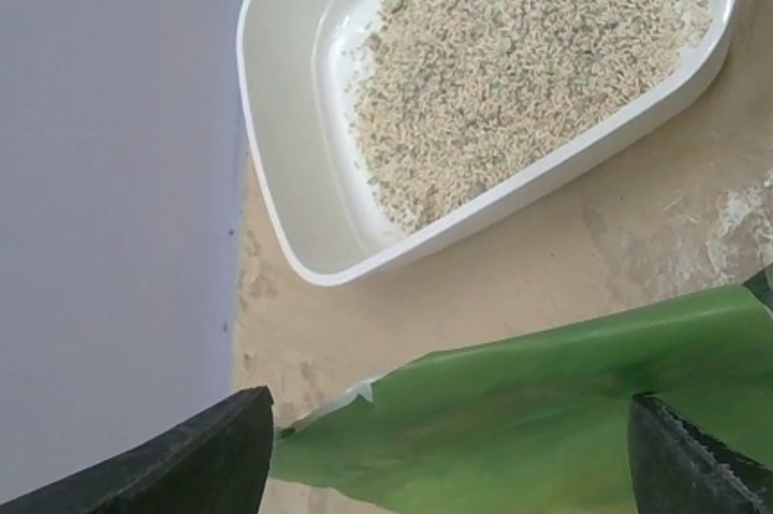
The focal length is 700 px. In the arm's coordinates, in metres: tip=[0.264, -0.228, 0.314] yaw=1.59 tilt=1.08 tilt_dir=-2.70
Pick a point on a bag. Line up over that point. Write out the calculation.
Bag: at (495, 444)
Where the gripper would land: (449, 408)
Gap right in the image ≈ -0.001 m
Gap up in the image ≈ -0.010 m
Image right, in the arm's axes = (cos(yaw), sin(yaw)) = (cos(1.59), sin(1.59)) = (-0.019, 1.000)
Image up, in the arm's axes = (-sin(yaw), cos(yaw)) = (-1.000, -0.019)
Move = gap right · image right + gap up · image up = -0.001 · (-0.019, 1.000) + (-0.010) · (-1.000, -0.019) = (0.010, -0.001) m
New position = tip + move = (0.264, -0.228) + (0.010, -0.001) = (0.274, -0.229) m
Length of the move = √(0.010² + (-0.001)²) = 0.010 m
Already lined up (within 0.02 m)? 0.010 < 0.02, so yes
